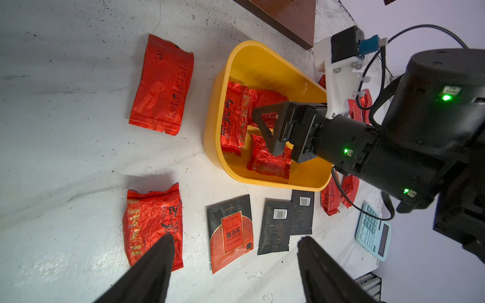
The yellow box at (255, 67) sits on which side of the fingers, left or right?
right
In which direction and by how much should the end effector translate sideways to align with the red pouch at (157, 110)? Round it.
9 cm left
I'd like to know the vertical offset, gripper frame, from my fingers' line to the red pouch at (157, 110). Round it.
4 cm up
